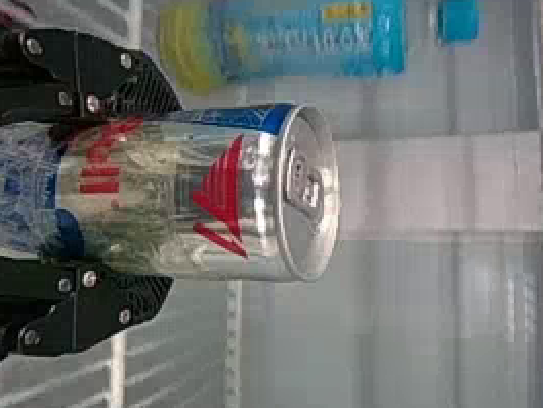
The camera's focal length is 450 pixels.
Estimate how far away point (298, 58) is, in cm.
27.7
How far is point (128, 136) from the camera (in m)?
0.13
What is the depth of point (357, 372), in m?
0.40
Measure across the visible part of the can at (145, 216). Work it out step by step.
True size ≈ 4.7 cm
Endpoints: (145, 119), (145, 273)
Size in the image = 273 − 119 = 154 px
